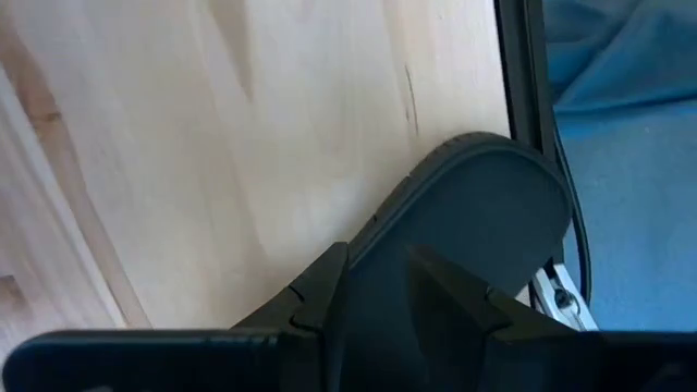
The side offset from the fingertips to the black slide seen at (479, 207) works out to 2.0 inches right.
